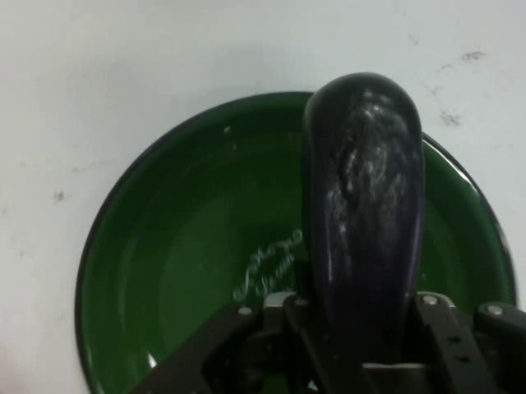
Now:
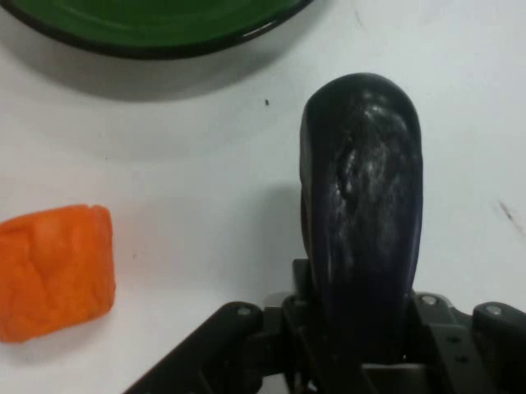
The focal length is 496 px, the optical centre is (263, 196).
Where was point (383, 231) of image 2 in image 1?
moved
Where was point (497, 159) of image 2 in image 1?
out of view
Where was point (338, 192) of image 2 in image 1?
moved
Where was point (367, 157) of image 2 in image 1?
moved
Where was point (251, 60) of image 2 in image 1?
out of view
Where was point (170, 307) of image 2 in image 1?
out of view
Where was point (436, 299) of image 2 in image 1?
on the gripper
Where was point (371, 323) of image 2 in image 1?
moved
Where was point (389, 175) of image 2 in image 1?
moved
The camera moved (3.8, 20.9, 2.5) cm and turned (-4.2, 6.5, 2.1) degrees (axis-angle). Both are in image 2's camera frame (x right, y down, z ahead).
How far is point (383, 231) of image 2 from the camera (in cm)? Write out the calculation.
In image 1: it moved, so can't triangulate
Depth by eye ≈ 13.1 cm
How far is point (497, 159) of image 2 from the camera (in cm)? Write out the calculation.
In image 1: out of view, so can't triangulate
Depth by eye ≈ 23.0 cm
